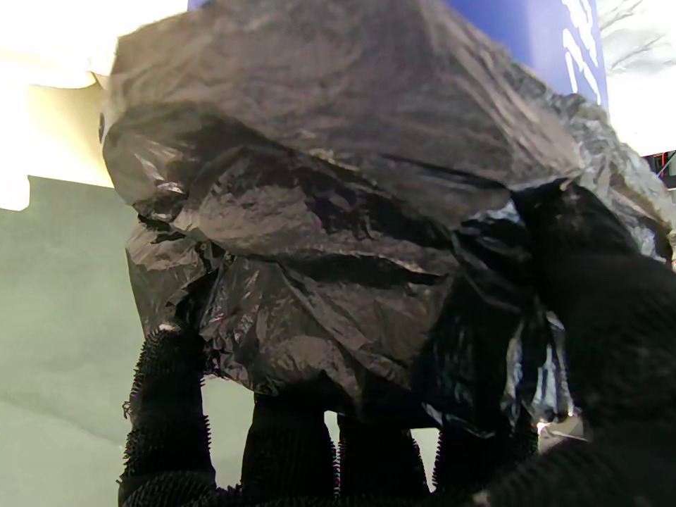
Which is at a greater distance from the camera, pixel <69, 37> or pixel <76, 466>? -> Pixel <76, 466>.
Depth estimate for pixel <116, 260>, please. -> 51.6 cm.
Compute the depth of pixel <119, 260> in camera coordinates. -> 51.9 cm.
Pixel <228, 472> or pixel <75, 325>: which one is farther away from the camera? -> Pixel <228, 472>.
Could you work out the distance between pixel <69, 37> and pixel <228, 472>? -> 56.2 cm.
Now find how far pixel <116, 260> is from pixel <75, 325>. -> 9.0 cm.
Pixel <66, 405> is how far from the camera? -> 46.4 cm.
